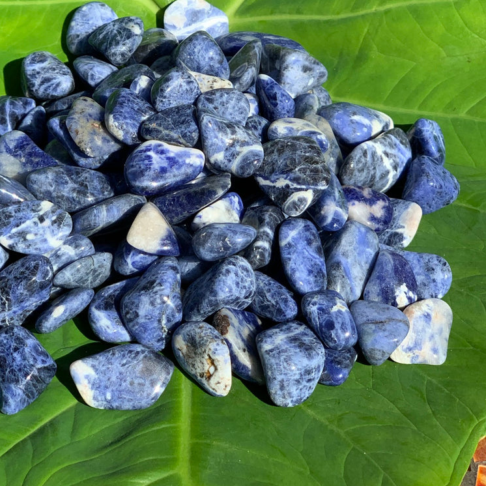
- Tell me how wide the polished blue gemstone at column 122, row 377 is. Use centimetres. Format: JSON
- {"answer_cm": 1.7}
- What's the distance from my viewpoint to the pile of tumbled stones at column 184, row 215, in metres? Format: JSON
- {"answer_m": 0.356}
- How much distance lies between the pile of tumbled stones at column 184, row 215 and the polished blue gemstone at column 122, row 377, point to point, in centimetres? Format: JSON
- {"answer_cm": 5.1}
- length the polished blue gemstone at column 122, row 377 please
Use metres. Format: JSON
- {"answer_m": 0.027}
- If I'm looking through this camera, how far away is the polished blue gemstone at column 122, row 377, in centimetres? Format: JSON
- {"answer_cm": 33.0}
